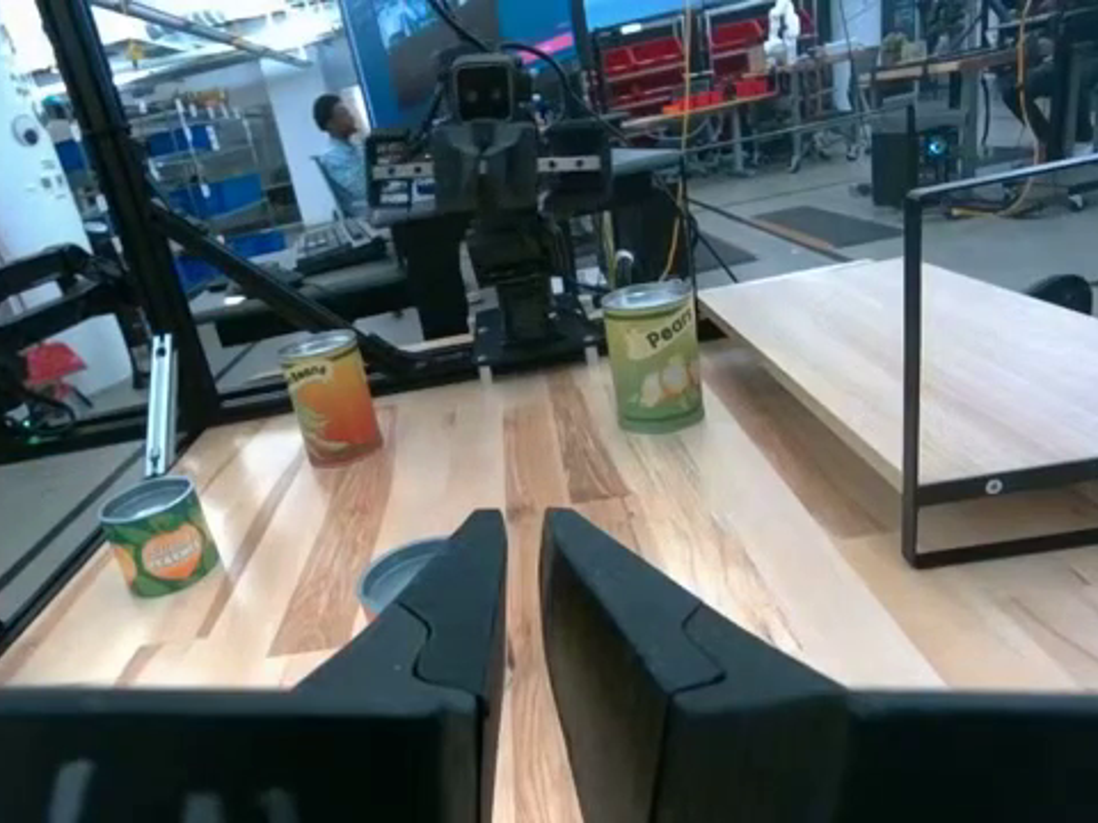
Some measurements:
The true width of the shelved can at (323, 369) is 6.9 cm.
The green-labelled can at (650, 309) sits 55.8 cm from the camera.
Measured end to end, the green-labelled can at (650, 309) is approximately 11.9 cm.
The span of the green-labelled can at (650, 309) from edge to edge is 6.5 cm.
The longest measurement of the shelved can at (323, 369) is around 11.7 cm.
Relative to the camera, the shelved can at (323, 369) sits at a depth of 63.9 cm.
